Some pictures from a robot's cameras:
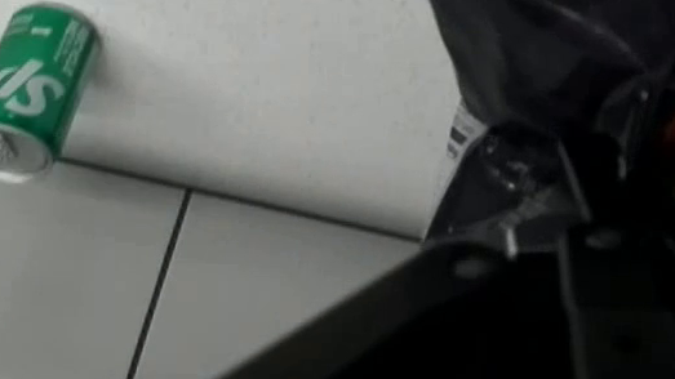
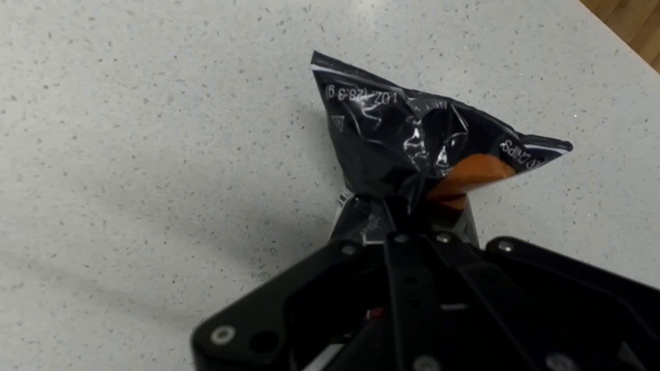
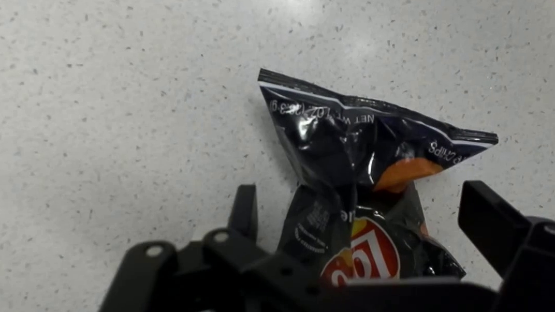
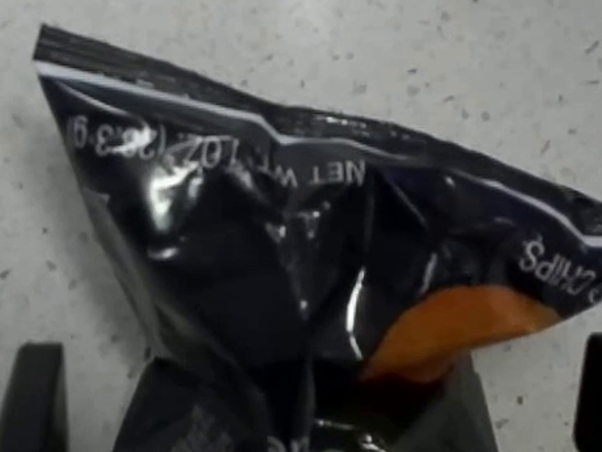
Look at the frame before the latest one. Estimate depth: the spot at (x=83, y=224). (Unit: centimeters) 24.7 cm
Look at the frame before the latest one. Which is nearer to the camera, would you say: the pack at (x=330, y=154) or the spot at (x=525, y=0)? the pack at (x=330, y=154)
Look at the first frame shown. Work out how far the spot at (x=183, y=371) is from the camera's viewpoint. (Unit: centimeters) 67.1 cm
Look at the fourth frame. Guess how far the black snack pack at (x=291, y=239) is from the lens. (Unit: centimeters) 16.4 cm
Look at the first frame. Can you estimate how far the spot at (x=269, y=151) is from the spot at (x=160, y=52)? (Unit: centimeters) 11.4 cm
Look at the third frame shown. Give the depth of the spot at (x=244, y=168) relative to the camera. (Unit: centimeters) 24.9 cm
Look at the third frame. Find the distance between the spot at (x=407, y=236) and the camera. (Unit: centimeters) 21.5 cm
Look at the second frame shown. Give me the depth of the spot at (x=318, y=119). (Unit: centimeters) 26.1 cm
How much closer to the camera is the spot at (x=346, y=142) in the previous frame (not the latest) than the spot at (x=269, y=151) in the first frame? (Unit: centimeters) 51.7 cm
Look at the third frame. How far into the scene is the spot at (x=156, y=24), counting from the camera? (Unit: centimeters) 23.3 cm
